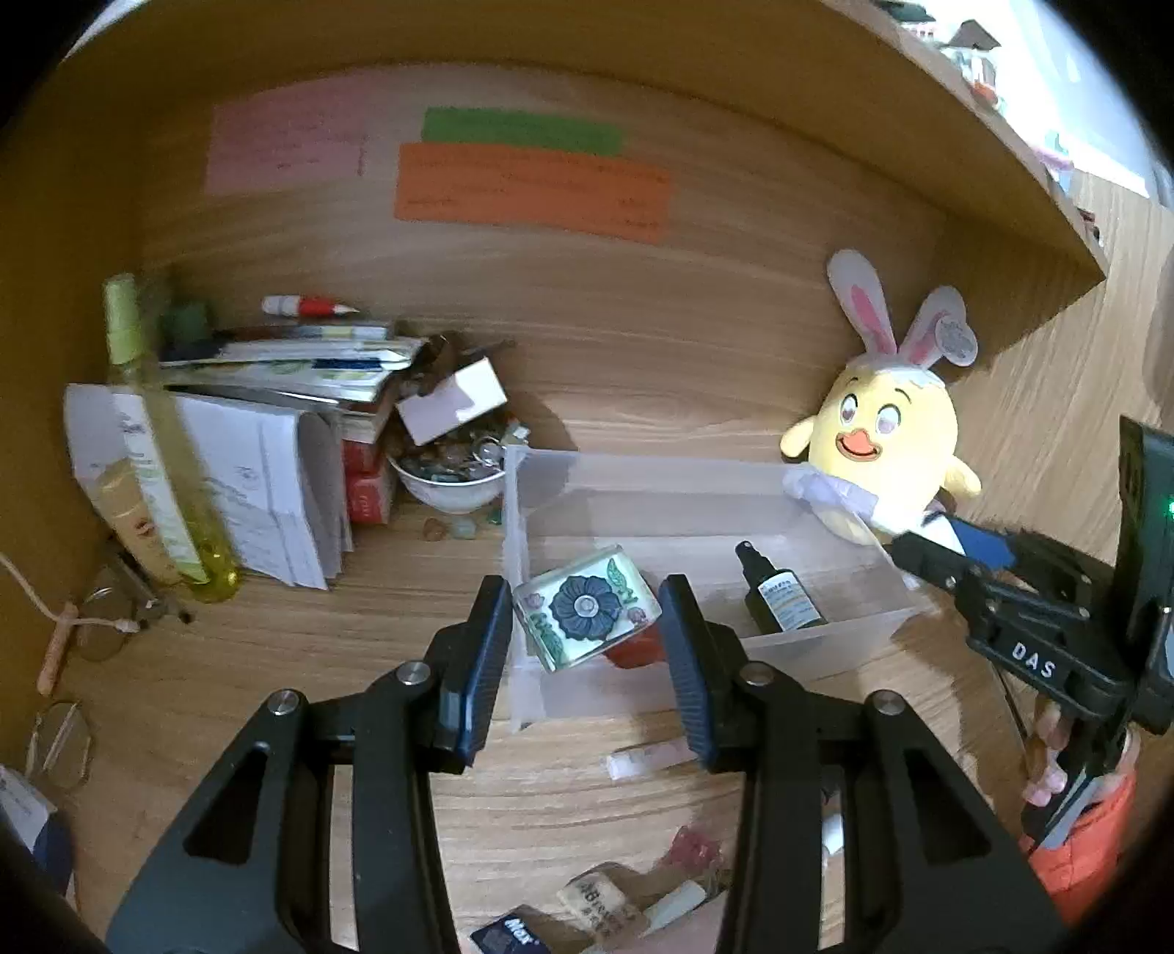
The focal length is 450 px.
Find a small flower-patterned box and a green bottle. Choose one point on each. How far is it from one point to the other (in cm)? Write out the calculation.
Small flower-patterned box: at (585, 607), depth ≈ 11.9 cm
Green bottle: at (780, 604), depth ≈ 26.5 cm
Difference across the image ≈ 13.4 cm
Depth difference = 26.5 - 11.9 = 14.6 cm
Distance = √(difference across the image² + depth difference²) = √(13.4² + 14.6²) = 19.8 cm
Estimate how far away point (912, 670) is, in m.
0.266
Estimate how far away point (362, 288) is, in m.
0.299
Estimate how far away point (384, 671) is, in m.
0.225
